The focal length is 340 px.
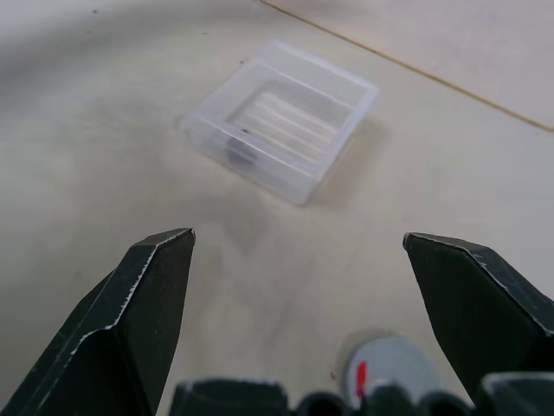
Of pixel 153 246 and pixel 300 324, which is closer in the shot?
pixel 153 246

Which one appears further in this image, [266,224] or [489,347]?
[266,224]

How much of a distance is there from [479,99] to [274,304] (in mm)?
277

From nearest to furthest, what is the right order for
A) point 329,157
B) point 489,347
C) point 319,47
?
point 489,347
point 329,157
point 319,47

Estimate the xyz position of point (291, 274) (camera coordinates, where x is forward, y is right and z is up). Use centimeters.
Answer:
(20.3, 1.1, -4.0)

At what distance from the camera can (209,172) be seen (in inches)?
9.34

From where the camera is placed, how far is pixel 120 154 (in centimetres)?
23.7

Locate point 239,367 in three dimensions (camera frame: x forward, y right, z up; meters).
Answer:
(0.172, -0.017, -0.081)

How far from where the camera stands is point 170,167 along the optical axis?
0.775 ft

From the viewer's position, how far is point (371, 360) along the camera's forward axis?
0.180 m

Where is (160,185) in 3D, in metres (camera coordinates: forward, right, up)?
(0.227, -0.074, 0.013)

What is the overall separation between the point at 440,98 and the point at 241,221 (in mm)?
221

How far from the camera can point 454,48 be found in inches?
13.95

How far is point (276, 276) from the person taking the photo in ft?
0.662

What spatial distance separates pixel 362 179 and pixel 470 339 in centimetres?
18.2

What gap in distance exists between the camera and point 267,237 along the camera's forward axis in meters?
0.215

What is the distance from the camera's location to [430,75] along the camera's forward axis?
0.326m

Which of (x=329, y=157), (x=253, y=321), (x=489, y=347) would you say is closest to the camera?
(x=489, y=347)

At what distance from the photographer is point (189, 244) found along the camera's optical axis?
10.0 cm

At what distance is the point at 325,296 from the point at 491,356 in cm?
13.2

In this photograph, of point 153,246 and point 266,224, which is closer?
point 153,246

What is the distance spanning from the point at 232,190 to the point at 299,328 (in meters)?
0.099

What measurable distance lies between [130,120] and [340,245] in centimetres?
17.7
